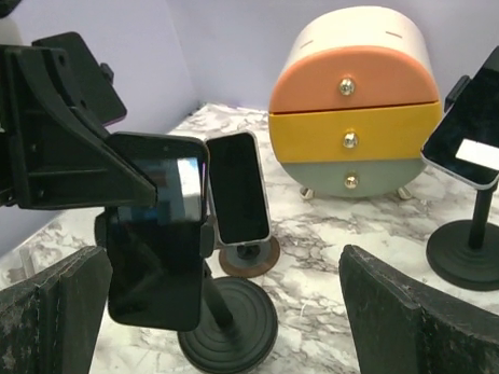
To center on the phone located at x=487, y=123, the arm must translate right.
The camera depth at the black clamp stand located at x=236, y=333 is 46.0 cm.
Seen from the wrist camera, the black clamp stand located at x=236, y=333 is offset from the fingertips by 0.4 cm right.
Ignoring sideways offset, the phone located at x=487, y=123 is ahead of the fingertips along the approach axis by 22.6 cm.
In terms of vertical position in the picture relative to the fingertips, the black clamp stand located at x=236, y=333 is further down.
